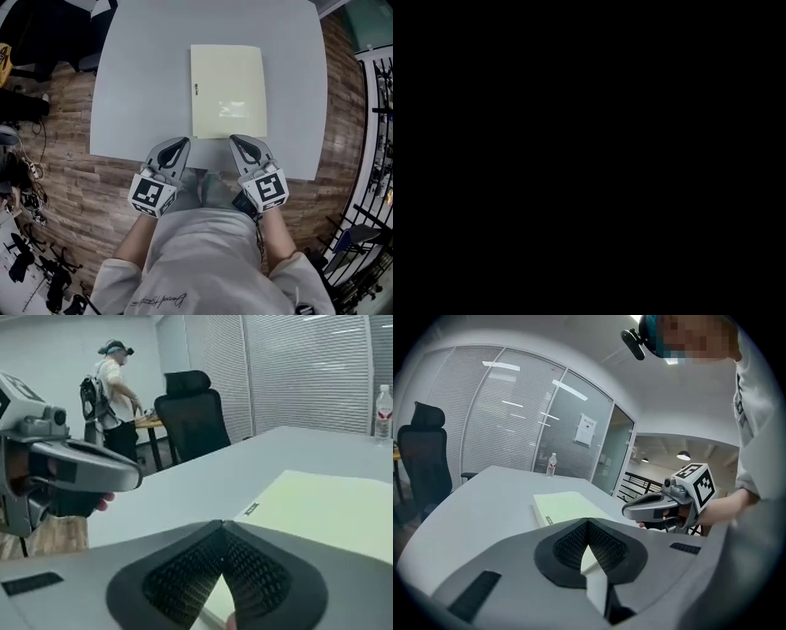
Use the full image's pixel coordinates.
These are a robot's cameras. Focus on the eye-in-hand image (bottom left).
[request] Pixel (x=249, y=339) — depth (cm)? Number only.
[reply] 132.5
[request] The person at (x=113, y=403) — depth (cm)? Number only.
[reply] 148.5
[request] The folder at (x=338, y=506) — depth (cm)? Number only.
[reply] 24.0
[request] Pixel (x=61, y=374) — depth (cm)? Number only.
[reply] 242.5
